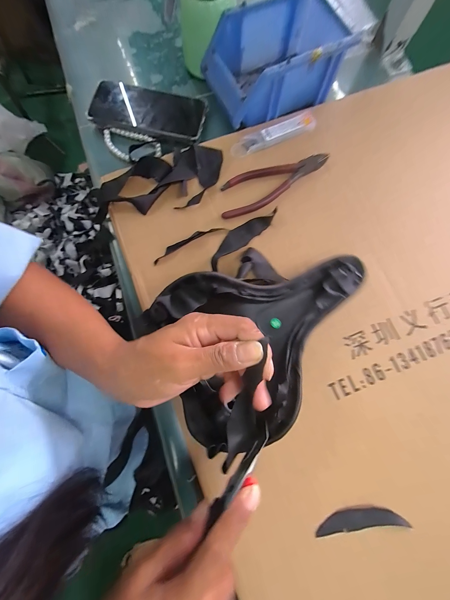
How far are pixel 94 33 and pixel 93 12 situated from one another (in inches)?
2.50

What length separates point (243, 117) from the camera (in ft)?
1.05

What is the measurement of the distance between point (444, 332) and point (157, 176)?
1.356 feet

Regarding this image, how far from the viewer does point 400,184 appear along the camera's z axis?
40.2cm

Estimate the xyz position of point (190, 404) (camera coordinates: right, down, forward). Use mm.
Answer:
(-32, 97, 214)

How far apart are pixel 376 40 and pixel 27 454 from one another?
28.07 inches

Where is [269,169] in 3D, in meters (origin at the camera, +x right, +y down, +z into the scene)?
(0.061, -0.178, 0.313)

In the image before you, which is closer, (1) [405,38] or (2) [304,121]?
(2) [304,121]

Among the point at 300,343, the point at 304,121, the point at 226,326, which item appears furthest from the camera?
the point at 304,121

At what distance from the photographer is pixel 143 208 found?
29.8 centimetres

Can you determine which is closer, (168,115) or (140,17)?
(168,115)

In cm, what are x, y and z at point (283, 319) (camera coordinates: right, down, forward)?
(6.2, 2.1, 24.2)

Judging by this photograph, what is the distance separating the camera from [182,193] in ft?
1.02

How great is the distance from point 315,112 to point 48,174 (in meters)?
1.23

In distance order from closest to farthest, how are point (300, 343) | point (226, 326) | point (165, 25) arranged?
point (226, 326) < point (300, 343) < point (165, 25)

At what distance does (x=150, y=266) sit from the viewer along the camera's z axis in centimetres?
29.0

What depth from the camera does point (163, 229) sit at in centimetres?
29.6

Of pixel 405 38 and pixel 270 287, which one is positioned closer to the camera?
pixel 270 287

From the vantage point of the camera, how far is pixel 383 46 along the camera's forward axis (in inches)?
14.51

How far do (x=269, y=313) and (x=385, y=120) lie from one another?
372mm

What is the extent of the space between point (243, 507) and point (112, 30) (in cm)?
67.5

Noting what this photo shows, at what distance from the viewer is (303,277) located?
0.25 metres

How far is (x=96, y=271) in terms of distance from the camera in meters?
1.01
